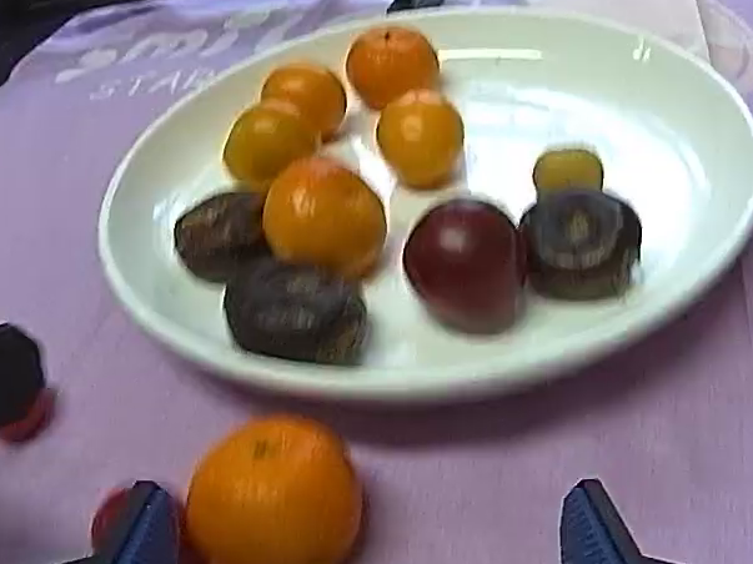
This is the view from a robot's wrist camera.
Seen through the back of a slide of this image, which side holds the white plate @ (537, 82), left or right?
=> Left
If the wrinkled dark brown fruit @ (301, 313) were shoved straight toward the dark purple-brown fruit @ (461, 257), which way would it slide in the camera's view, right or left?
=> Right
